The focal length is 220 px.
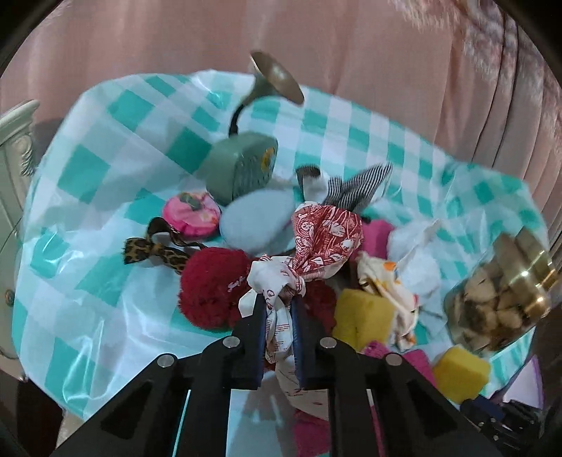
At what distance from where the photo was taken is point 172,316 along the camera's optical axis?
0.164 meters

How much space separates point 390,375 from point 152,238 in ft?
0.694

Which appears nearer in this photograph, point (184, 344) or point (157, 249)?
point (184, 344)

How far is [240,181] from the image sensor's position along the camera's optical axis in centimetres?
26.9

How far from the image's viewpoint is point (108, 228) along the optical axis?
0.666 feet

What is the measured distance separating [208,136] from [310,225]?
260 millimetres

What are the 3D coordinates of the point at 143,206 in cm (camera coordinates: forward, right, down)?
(23.9, -17.3, -4.7)

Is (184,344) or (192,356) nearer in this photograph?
(192,356)

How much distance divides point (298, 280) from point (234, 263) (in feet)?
0.177

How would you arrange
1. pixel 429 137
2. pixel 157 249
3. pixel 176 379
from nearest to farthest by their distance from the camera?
pixel 176 379
pixel 157 249
pixel 429 137

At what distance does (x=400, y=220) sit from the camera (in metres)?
0.387

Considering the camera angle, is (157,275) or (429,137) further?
(429,137)

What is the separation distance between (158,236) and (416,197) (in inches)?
22.39

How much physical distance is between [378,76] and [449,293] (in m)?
0.495

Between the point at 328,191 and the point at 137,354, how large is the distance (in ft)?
0.930

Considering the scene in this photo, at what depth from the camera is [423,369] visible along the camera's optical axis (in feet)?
0.485

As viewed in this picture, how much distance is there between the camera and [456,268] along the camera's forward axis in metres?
0.318

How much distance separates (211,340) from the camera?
0.159 metres

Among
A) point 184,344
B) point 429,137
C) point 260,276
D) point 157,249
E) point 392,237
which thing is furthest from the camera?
point 429,137

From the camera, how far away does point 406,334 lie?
166mm

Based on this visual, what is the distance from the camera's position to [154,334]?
148mm

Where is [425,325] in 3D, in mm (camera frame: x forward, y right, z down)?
(210, 185, 103)

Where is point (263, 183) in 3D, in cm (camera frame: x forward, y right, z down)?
(34.0, -2.2, -9.4)
